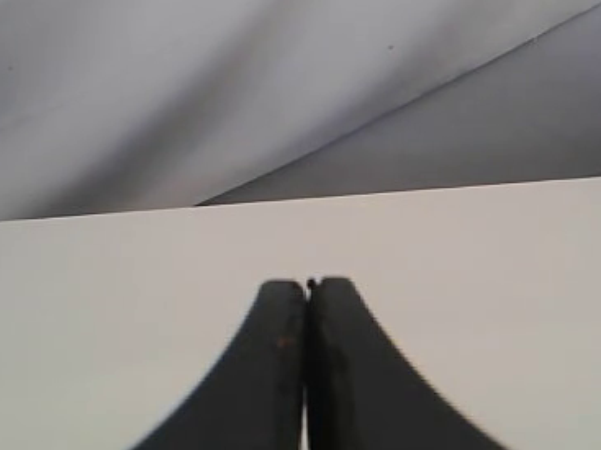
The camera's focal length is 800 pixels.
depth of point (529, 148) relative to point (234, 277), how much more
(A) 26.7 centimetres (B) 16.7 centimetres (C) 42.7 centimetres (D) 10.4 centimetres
(C) 42.7 centimetres
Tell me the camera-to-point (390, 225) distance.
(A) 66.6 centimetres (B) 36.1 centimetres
(A) 66.6 centimetres
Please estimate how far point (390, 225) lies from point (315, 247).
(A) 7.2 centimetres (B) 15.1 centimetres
(A) 7.2 centimetres
